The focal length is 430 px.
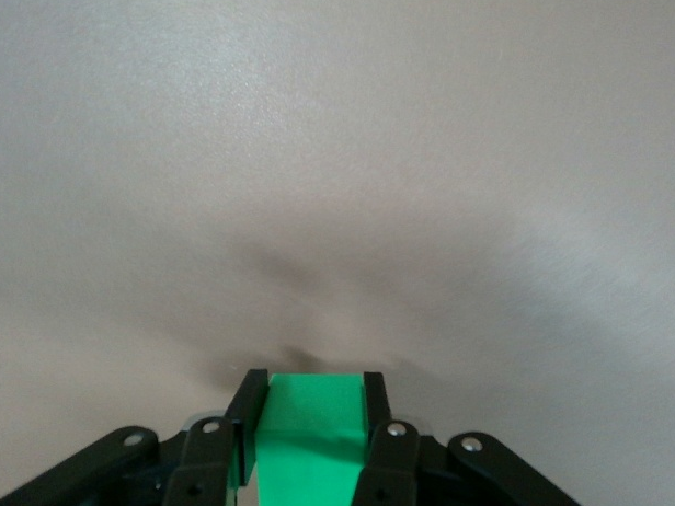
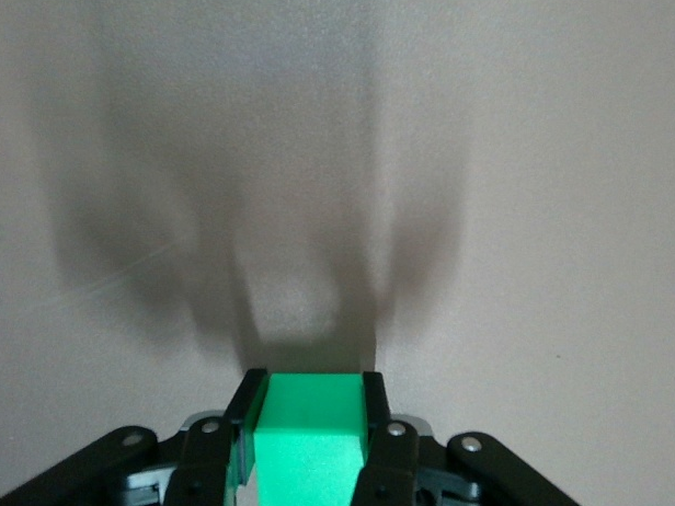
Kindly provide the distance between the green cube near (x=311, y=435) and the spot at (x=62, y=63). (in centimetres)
13.7
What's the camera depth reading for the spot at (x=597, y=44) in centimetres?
13.4
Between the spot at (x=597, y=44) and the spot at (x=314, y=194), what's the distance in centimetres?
10.3
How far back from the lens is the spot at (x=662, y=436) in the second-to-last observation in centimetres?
19.4
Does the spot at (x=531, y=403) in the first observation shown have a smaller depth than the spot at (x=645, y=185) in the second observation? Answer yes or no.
No.
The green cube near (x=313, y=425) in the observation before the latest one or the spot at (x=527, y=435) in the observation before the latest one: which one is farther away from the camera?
spot at (x=527, y=435) in the observation before the latest one
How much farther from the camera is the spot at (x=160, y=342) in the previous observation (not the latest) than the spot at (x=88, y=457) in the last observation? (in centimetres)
8.9
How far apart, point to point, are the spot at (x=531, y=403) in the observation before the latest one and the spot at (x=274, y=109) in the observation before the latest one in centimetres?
17.2
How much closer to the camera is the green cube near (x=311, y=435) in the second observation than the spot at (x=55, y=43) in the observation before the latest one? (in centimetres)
3.9
